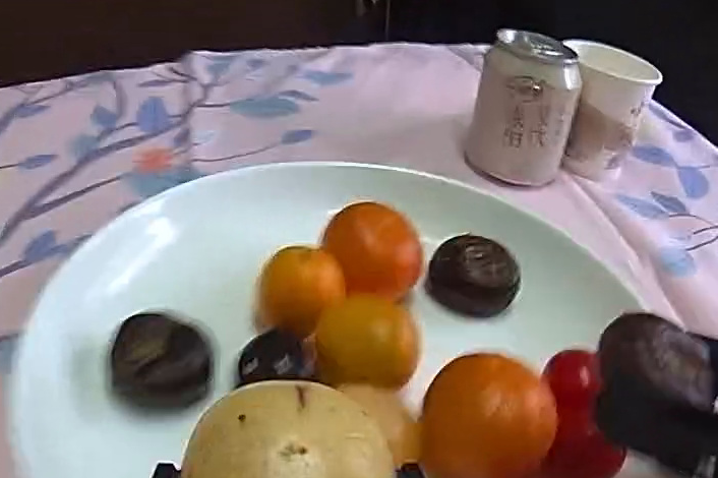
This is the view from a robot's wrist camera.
Operator: Planning a pinch grasp on the dark wrinkled fruit located at (162, 362): how wide is it?
Robot: 3.8 centimetres
Operator: Could you tell me how far apart the dark wrinkled fruit located at (162, 362) and the white plate located at (190, 252) really are?
Robot: 7.6 centimetres
Operator: Do you think the dark wrinkled fruit located at (162, 362) or the white plate located at (190, 252) is closer to the camera?
Robot: the dark wrinkled fruit
